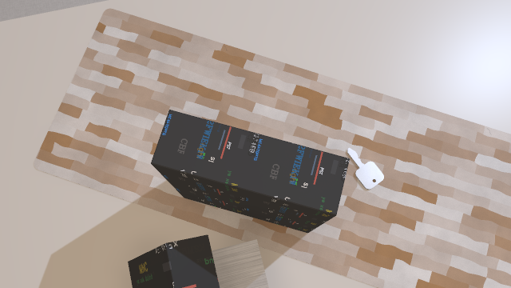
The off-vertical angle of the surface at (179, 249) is 60°.
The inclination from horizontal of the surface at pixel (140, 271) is 60°.
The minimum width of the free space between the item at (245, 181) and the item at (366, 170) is 5.1 centimeters.
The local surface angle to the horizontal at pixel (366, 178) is 0°.
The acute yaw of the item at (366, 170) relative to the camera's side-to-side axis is 54°.
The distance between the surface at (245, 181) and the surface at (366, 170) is 23.7 centimeters.
